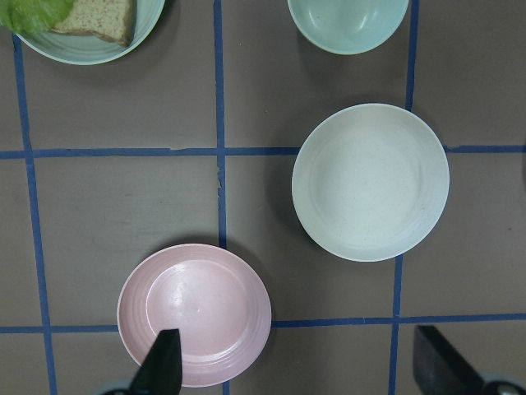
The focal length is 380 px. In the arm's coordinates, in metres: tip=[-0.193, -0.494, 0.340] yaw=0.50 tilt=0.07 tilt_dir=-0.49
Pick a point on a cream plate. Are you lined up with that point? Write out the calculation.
Cream plate: at (370, 182)
Spot straight below the gripper: (264, 199)
Error right in the image ~ 0.140 m
Error up in the image ~ 0.023 m
Image right, in the arm's axes = (cos(yaw), sin(yaw)) = (cos(0.50), sin(0.50)) = (0.878, 0.479)
Image up, in the arm's axes = (-sin(yaw), cos(yaw)) = (-0.479, 0.878)
Move = error right * image right + error up * image up = 0.140 * (0.878, 0.479) + 0.023 * (-0.479, 0.878) = (0.112, 0.087) m
Target = tip + move = (-0.193, -0.494) + (0.112, 0.087) = (-0.081, -0.407) m
Distance to move = sqrt(0.112**2 + 0.087**2) = 0.142 m
Lined up (within 0.02 m)? 0.142 >= 0.02, so no
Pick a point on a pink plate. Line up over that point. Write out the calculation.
Pink plate: at (195, 314)
Spot straight below the gripper: (264, 199)
Error right in the image ~ -0.099 m
Error up in the image ~ -0.164 m
Image right, in the arm's axes = (cos(yaw), sin(yaw)) = (cos(0.50), sin(0.50)) = (0.878, 0.479)
Image up, in the arm's axes = (-sin(yaw), cos(yaw)) = (-0.479, 0.878)
Move = error right * image right + error up * image up = -0.099 * (0.878, 0.479) + (-0.164) * (-0.479, 0.878) = (-0.008, -0.191) m
Target = tip + move = (-0.193, -0.494) + (-0.008, -0.191) = (-0.201, -0.685) m
Distance to move = sqrt((-0.008)**2 + (-0.191)**2) = 0.191 m
Lined up already (within 0.02 m)? 0.191 >= 0.02, so no
